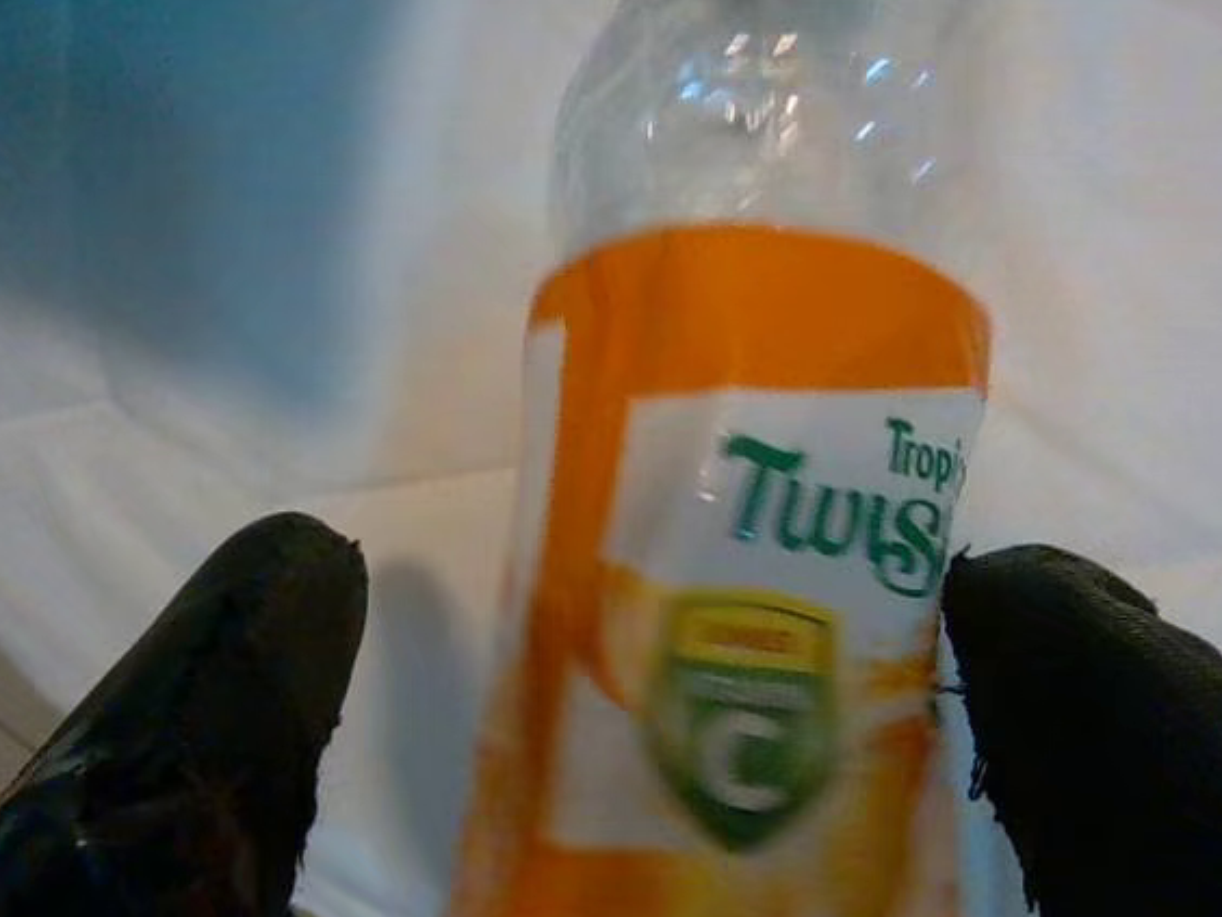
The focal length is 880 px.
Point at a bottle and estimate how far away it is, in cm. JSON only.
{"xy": [711, 827], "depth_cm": 8.0}
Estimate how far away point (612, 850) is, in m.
0.080
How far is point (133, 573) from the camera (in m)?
0.149
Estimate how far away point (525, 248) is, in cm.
12.5
